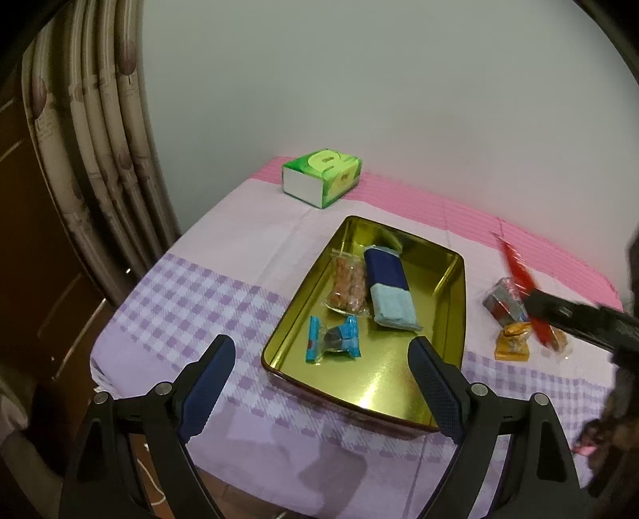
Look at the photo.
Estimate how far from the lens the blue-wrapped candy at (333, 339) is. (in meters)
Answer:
The blue-wrapped candy at (333, 339) sits about 0.232 m away.
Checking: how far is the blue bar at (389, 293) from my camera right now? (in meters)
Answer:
It's 0.276 m away.
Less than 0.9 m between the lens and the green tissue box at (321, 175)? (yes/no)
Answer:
yes
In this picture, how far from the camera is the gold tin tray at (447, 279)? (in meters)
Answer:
0.322 m from the camera.
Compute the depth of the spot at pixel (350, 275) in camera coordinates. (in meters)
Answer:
Looks like 0.296 m.
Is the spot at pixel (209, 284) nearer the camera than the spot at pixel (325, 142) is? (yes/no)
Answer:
yes
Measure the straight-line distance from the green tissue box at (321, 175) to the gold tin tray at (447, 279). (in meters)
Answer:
About 0.255 m apart.
